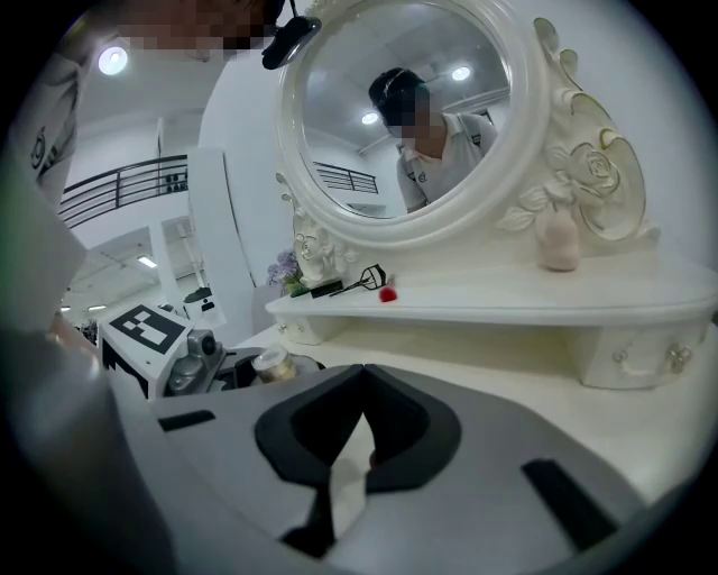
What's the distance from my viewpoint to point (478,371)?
14.9 cm
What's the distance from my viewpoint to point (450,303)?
14.5 cm
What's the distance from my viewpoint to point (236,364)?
13.3 cm
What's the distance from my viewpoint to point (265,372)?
11.2 cm
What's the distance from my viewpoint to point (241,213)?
91.2 cm
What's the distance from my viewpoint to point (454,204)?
18.6 cm
